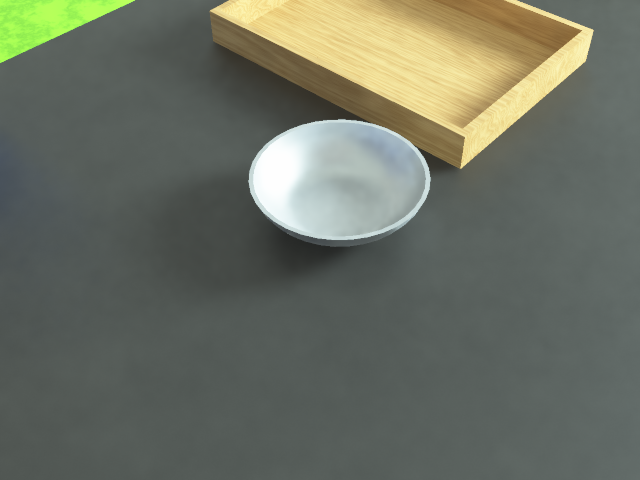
Operator: What's the 3D distance the spot at pixel [308, 15] to the tray at [413, 61], in mm?
Robot: A straight line from the spot at pixel [308, 15] to the tray at [413, 61] would be 114 millimetres long.
Operator: What's the 3D distance the bowl at [339, 182] to the spot at pixel [108, 59], in mm?
Robot: A straight line from the bowl at [339, 182] to the spot at pixel [108, 59] would be 250 millimetres long.
Operator: What's the 3D distance the spot at pixel [2, 470] to the spot at pixel [348, 12], in mm?
Robot: A straight line from the spot at pixel [2, 470] to the spot at pixel [348, 12] would be 482 millimetres long.
Operator: What's the 3D distance the spot at pixel [179, 220] to the spot at pixel [339, 253], in mm?
Robot: A straight line from the spot at pixel [179, 220] to the spot at pixel [339, 253] would be 112 millimetres long.
Operator: Camera distance of the spot at pixel [2, 470], in mm?
Robot: Seen from the camera, the spot at pixel [2, 470] lies at a depth of 422 millimetres.
Operator: Measured from the camera, is the spot at pixel [108, 59] farther than the bowl at [339, 182]?
Robot: Yep
Operator: From where this photo was taken, how far away is the spot at pixel [348, 12], in mm?
Robot: The distance from the camera to the spot at pixel [348, 12] is 728 millimetres.
Operator: Estimate depth: the tray at [413, 61]. Report lengths in mm.
Robot: From where the picture was taken, the tray at [413, 61] is about 673 millimetres away.
